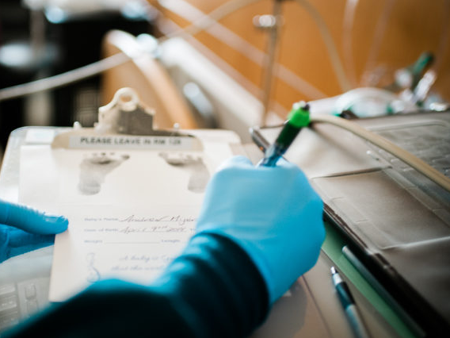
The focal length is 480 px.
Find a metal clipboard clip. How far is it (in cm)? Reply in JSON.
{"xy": [126, 128], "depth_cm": 51.0}
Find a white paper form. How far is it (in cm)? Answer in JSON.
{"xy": [118, 207], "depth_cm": 42.9}
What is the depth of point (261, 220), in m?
0.369
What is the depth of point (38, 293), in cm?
36.3
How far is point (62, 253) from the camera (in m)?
0.383
